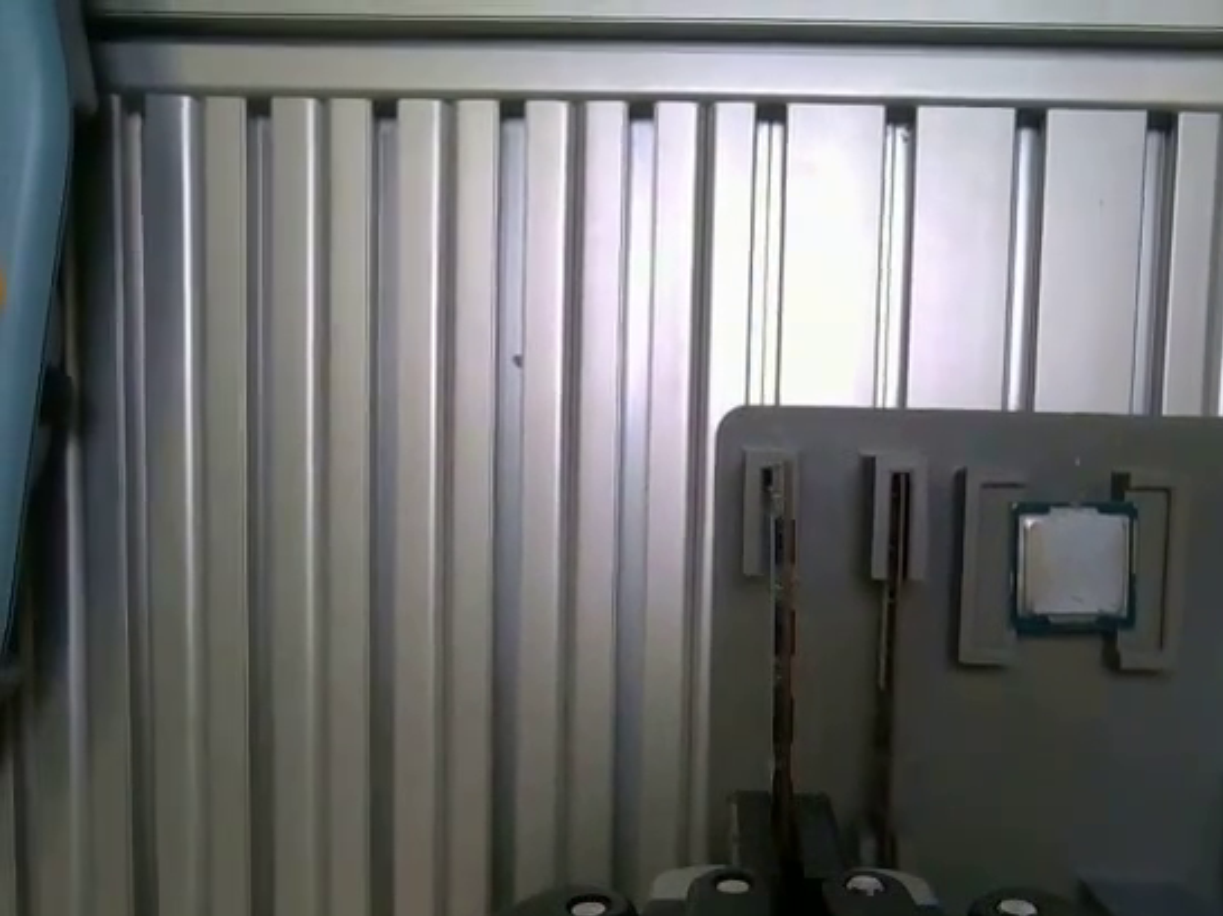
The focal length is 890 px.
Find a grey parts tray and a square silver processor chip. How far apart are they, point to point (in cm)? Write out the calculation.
Grey parts tray: pixel (1060, 760), depth ≈ 26.8 cm
Square silver processor chip: pixel (1076, 547), depth ≈ 25.3 cm
Gap in the image plane ≈ 6.5 cm
Depth gap = 26.8 - 25.3 = 1.5 cm
Straight-line distance = √(gap in the image plane² + depth gap²) = √(6.5² + 1.5²) = 6.7 cm
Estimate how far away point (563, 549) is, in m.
0.274
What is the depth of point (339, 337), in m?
0.273
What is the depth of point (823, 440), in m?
0.263
